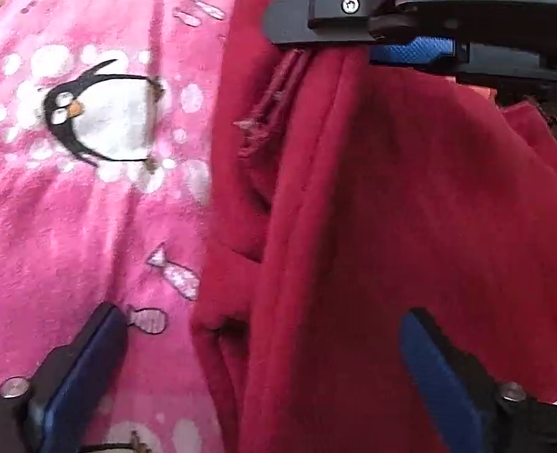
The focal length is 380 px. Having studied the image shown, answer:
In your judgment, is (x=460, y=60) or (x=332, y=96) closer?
(x=332, y=96)

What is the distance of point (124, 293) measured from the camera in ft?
0.371

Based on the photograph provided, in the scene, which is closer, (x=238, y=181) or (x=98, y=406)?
(x=98, y=406)

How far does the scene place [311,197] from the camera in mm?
99

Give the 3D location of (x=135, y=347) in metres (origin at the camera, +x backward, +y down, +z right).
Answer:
(-0.107, 0.037, -0.043)

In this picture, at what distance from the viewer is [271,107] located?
11.4 cm

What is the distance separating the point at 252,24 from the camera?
0.118 meters

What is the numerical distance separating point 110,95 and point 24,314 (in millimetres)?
93

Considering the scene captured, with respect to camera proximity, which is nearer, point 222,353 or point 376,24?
point 376,24

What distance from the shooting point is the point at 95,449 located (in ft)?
0.270

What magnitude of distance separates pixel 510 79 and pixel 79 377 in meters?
0.172

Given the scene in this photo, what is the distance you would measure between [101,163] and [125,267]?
43 mm

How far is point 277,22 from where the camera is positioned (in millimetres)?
107

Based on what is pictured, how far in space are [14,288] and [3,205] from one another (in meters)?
0.029

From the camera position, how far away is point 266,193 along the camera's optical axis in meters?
0.122

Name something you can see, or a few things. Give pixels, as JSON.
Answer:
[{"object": "small dark red garment", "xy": [368, 206]}]

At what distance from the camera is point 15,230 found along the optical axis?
0.319 ft

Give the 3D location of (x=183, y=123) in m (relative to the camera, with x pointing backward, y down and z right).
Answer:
(-0.154, -0.043, -0.040)
